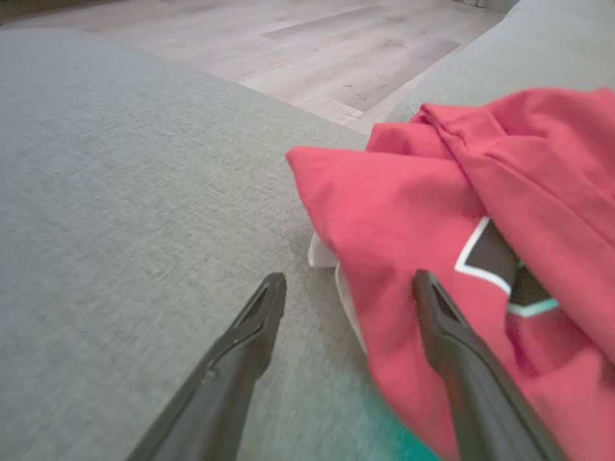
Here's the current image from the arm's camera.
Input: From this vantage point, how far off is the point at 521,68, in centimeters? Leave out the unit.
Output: 44.2
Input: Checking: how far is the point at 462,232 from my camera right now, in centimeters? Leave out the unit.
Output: 10.9
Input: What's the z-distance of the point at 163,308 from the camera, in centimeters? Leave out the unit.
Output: 12.8
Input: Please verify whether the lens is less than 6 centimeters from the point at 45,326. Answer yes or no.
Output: no
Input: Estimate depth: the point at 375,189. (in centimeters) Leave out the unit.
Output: 11.4
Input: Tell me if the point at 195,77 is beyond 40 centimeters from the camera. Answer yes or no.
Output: no
